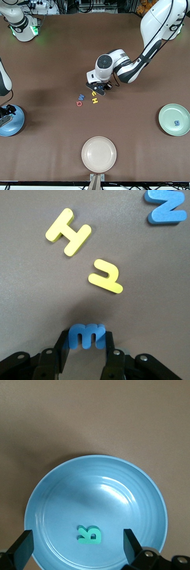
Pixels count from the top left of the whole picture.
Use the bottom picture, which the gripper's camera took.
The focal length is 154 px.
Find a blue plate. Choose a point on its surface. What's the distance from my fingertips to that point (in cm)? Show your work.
Where the fingertips would meet: at (78, 531), depth ≈ 16.4 cm
Blue plate: at (95, 515), depth ≈ 22.7 cm
Ahead = object depth − fingertip depth = 22.7 − 16.4 = 6.3 cm
Right of the fingertips ≈ 2.1 cm
Down from the fingertips ≈ -0.1 cm
Straight-line distance = √(ahead² + right² + down²) = √(6.3² + 2.1² + (-0.1)²) = 6.6 cm
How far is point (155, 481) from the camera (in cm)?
22.9
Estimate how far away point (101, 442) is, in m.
0.22
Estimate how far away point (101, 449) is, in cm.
22.1
